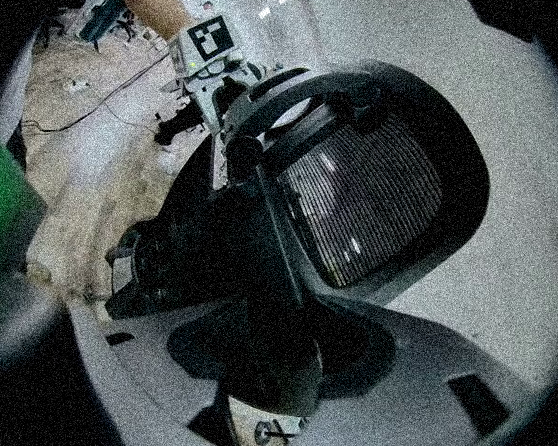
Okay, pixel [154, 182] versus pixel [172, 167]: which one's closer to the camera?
pixel [154, 182]
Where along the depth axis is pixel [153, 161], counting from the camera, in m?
about 1.31 meters
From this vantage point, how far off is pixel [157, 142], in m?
about 1.42 meters
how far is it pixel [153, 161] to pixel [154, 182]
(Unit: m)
about 0.33 meters
